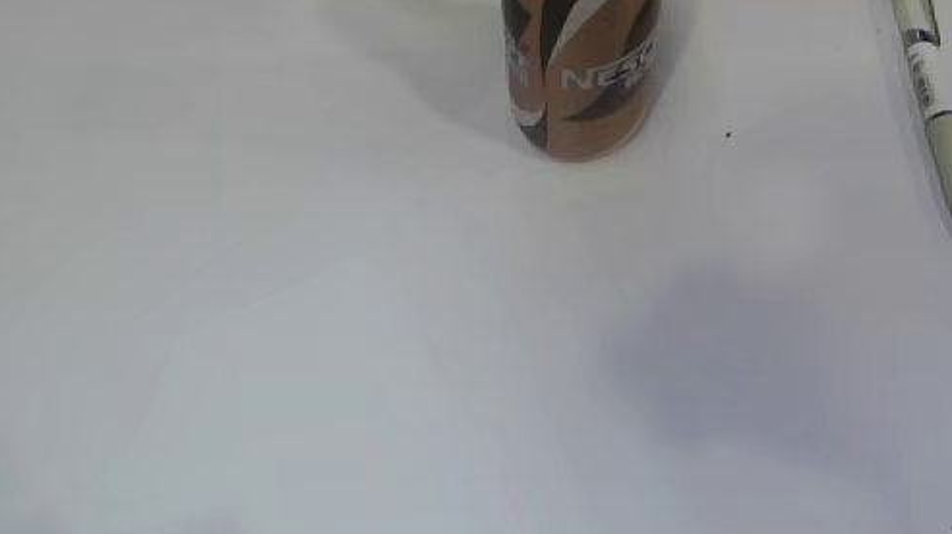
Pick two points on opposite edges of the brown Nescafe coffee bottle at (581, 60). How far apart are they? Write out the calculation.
True size: about 5.2 cm
Edge pixels: (507, 60), (653, 60)
Size in pixels = 653 - 507 = 146 px
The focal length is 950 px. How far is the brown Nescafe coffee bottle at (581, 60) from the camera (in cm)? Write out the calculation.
Distance from the camera = focal length * true size / size in pixels = 950 * 5.2 / 146 = 33.8 cm
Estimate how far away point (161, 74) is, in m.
0.427
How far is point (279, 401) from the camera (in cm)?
38.5
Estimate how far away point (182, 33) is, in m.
0.431
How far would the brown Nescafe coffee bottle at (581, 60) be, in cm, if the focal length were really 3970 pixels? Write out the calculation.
Distance from the camera = focal length * true size / size in pixels = 3970 * 5.2 / 146 = 141.4 cm
